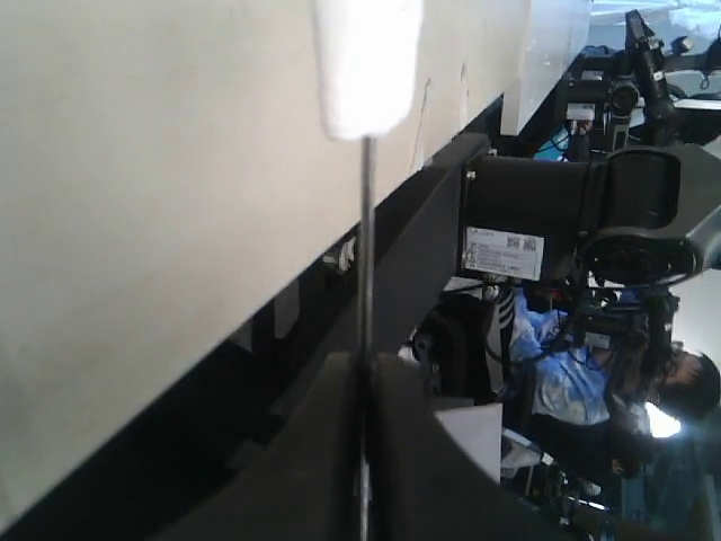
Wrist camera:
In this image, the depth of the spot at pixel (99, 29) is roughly 140 millimeters.
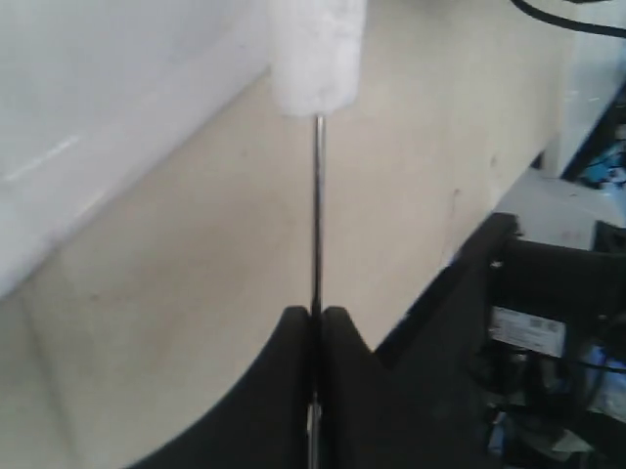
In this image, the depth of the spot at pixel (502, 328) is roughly 443 millimeters.
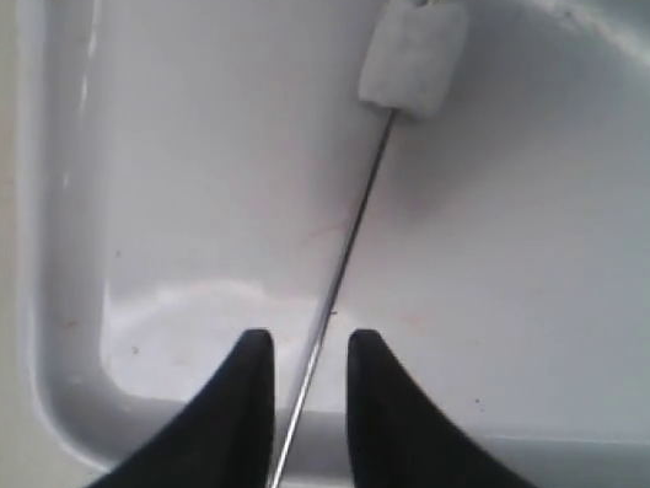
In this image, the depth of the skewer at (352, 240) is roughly 157 millimeters.
